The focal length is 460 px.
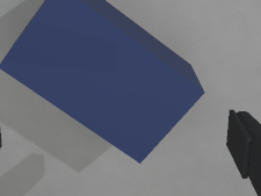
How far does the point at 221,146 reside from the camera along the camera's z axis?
26.4 cm

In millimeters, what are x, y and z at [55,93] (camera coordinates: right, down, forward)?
(-34, -2, 206)

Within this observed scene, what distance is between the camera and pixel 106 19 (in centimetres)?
19.4

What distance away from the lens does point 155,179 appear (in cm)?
27.1

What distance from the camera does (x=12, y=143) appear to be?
258mm

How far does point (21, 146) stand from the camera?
0.849 feet

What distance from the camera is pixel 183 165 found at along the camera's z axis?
0.879 feet

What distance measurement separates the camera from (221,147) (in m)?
0.264

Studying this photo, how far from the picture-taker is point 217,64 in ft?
0.801

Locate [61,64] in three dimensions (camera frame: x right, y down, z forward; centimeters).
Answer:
(-3.0, -1.5, 20.1)

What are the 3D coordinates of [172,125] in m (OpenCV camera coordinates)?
(0.019, 0.013, 0.215)

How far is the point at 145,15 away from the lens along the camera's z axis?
0.760 feet
